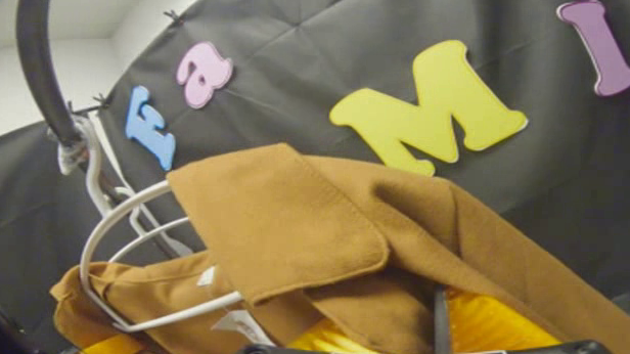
> How far into the scene is pixel (572, 189), counting from the camera? Say it as you would aloud.
sixty-six centimetres
> Which is at less depth: pixel (501, 91) or pixel (375, 152)?
pixel (501, 91)
> hey which is further back, pixel (364, 54) or pixel (320, 122)
pixel (320, 122)
> Kindly provide the distance between pixel (520, 135) and pixel (572, 189). Say it as you would aloud.
twenty-two centimetres
> Between pixel (364, 54) and pixel (463, 77), what's the distance? Say it as you would aloud.
twenty-seven centimetres
